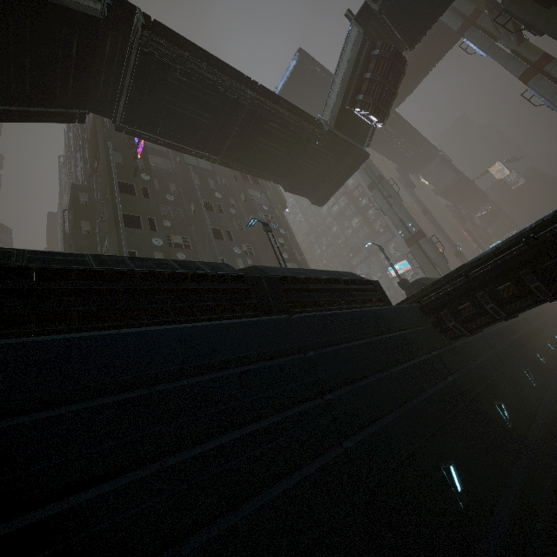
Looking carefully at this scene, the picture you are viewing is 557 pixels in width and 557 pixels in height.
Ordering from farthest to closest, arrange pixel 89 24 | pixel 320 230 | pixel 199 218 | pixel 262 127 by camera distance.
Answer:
pixel 320 230
pixel 199 218
pixel 262 127
pixel 89 24

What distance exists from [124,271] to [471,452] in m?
10.2

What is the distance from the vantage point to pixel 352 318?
25.9 ft

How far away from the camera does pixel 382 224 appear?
55.3 metres

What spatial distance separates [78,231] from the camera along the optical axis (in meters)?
20.1

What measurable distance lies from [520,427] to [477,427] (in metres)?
3.71

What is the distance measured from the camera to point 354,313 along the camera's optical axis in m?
8.09

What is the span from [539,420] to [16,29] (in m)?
25.8

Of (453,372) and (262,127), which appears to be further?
(262,127)

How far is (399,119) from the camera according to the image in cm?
4212

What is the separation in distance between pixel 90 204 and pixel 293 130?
1659 cm

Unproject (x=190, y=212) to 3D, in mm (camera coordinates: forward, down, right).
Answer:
(23016, -5430, -7300)

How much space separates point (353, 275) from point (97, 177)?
21.9 metres

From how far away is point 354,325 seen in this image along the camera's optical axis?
7.77 metres

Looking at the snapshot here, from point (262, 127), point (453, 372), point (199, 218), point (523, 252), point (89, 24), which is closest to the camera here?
point (523, 252)

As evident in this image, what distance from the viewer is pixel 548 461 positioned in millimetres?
10062

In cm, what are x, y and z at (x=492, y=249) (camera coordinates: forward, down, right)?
(862, -90, 661)

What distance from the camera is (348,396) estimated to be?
6.11 meters

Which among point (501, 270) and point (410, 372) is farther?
point (501, 270)

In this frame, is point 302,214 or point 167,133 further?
point 302,214

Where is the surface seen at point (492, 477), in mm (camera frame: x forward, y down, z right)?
(7891, 5634, 6054)

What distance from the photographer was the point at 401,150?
4791 centimetres

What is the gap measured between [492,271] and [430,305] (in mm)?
2278
